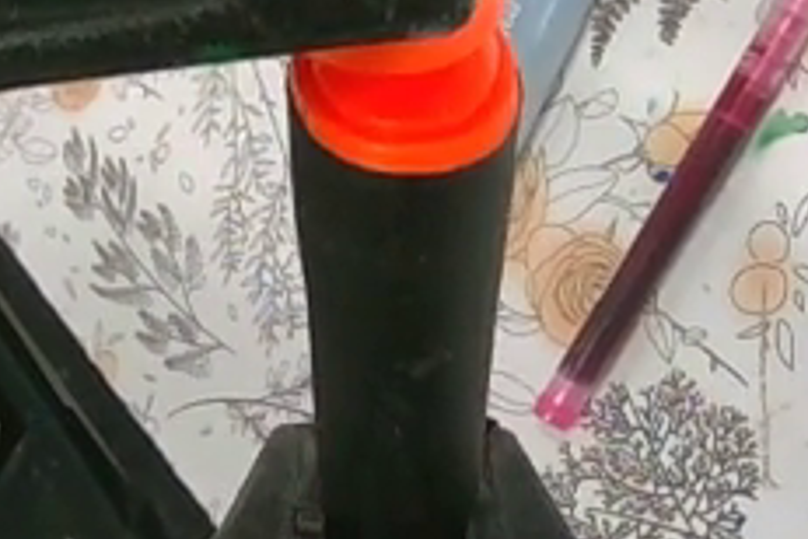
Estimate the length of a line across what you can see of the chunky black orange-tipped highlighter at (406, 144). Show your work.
Real size ≈ 1.5 cm
Edge pixels: (294, 131), (513, 157)
Apparent size = √((513 − 294)² + (157 − 131)²) = 221 px
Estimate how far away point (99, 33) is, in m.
0.08
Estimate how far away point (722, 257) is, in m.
0.29
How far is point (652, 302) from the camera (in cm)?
30.3
